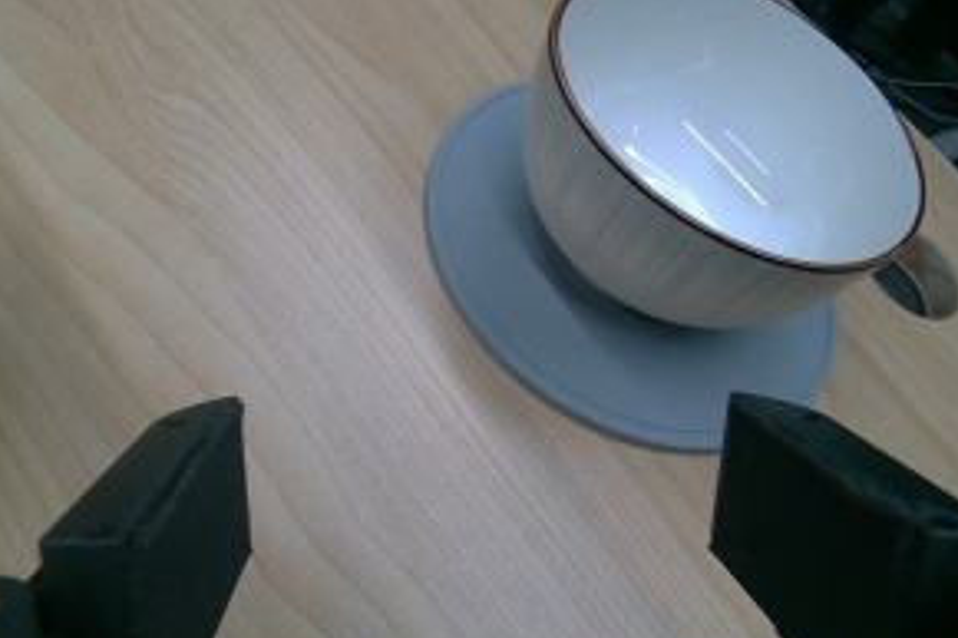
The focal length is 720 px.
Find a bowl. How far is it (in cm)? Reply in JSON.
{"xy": [705, 90], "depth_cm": 23.3}
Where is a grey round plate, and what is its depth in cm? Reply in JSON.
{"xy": [639, 375], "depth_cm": 23.1}
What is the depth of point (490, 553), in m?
0.20
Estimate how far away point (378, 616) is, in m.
0.18
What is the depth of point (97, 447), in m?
0.18
